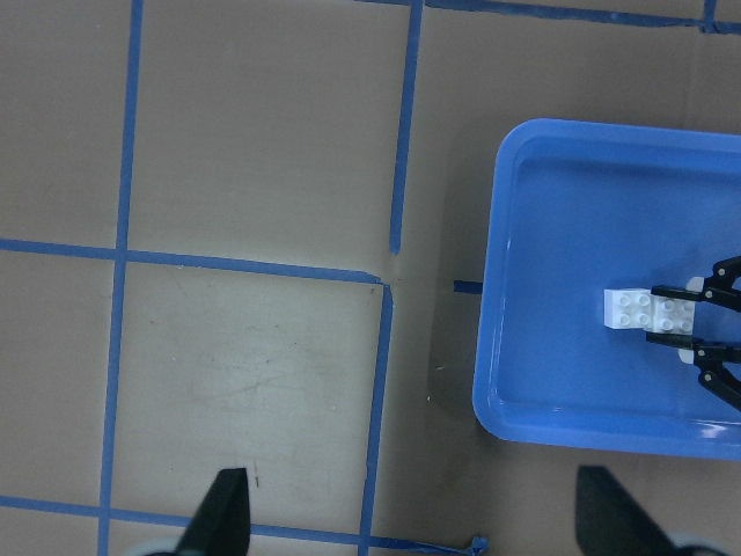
> In this image, is the tray at (x=498, y=291) less than 8.8 in from the tips of the fingers? Answer yes or no.
No
> In this image, is the blocks at (x=636, y=308) less than 7 in from the tips of the fingers? Answer yes or no.
No
